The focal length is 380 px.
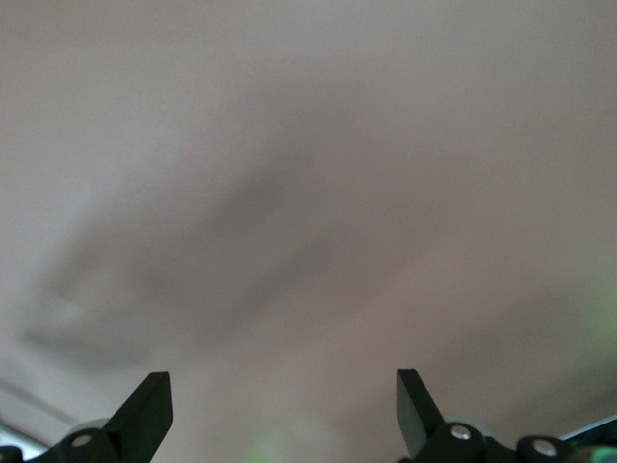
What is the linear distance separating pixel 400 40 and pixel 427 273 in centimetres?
30.3

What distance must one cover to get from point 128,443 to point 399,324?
513mm

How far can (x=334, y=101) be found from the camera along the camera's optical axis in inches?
16.82

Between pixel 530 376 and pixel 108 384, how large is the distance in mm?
734

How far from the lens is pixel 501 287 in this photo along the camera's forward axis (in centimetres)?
54.2

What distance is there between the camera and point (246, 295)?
0.572 meters

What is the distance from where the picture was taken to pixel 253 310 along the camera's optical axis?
58.5 cm

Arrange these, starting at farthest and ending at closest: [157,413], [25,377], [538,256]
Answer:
[25,377], [538,256], [157,413]

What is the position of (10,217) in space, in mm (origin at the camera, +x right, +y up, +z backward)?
(-408, 19, -520)

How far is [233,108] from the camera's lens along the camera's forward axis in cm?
43.7

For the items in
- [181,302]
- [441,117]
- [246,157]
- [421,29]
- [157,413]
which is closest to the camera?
[157,413]

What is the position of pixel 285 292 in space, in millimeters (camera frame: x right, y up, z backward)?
(-34, -91, -566)

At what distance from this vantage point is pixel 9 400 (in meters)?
0.720

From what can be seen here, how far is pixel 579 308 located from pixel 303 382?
1.470 ft

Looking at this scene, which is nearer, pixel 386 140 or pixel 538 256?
pixel 386 140

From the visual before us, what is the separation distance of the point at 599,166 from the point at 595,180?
0.057ft

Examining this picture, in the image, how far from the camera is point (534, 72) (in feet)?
1.319

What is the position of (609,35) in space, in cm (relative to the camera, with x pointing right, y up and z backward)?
(30.2, 19.7, -38.2)

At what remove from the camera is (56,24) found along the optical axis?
402 millimetres

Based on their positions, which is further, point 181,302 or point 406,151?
point 181,302

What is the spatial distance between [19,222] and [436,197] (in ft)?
1.843

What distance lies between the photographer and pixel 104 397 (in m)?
0.700

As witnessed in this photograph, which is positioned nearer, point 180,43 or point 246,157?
point 180,43
